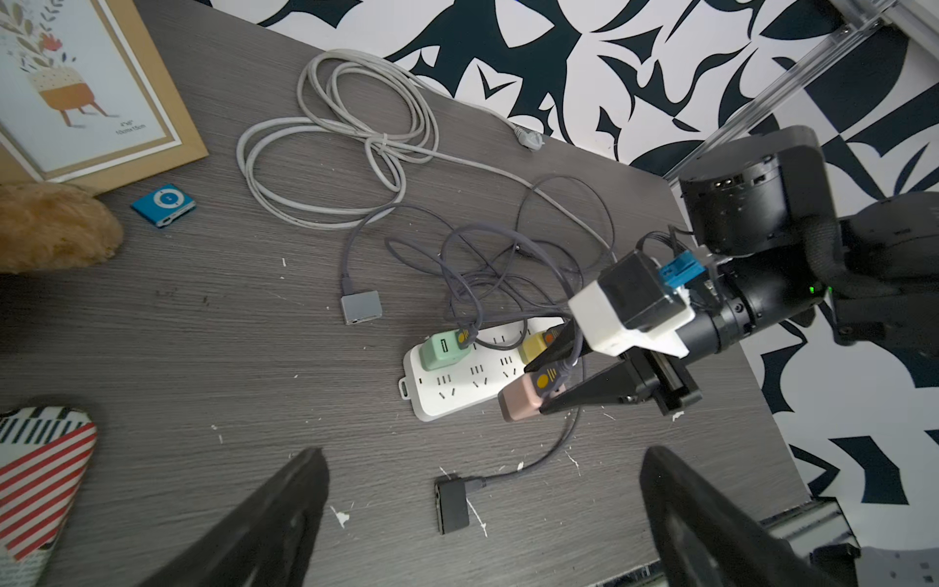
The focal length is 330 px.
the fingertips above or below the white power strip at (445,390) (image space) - Below.
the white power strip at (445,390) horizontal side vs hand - Left.
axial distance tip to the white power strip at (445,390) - 19.9 cm.
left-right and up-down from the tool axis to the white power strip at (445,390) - 3.5 cm to the left, 16.3 cm down.
